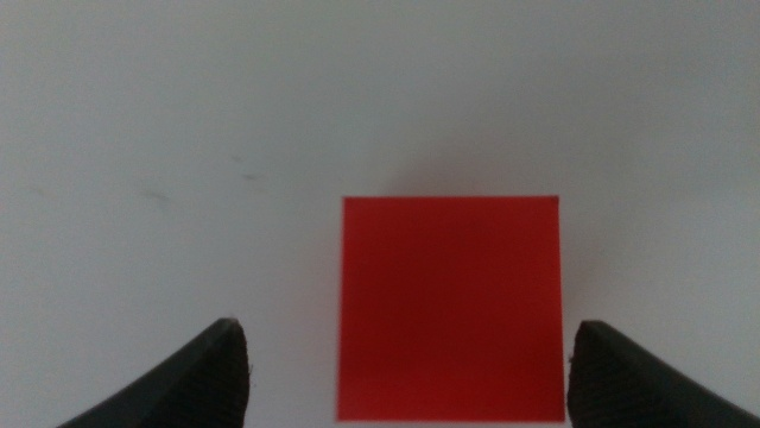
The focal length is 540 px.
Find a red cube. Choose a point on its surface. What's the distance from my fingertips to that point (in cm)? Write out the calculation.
Where the fingertips would meet: at (405, 361), depth ~ 11.9 cm
Red cube: at (449, 306), depth ~ 12.0 cm
Ahead = object depth - fingertip depth = 12.0 - 11.9 = 0.1 cm
Right of the fingertips ~ 1.0 cm
Down from the fingertips ~ -1.2 cm
Straight-line distance = sqrt(ahead**2 + right**2 + down**2) = sqrt(0.1**2 + 1.0**2 + (-1.2)**2) = 1.6 cm
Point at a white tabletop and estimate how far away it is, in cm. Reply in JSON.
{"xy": [178, 142], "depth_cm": 17.5}
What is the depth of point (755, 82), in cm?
17.2
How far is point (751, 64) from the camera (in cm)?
17.3
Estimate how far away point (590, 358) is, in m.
0.107
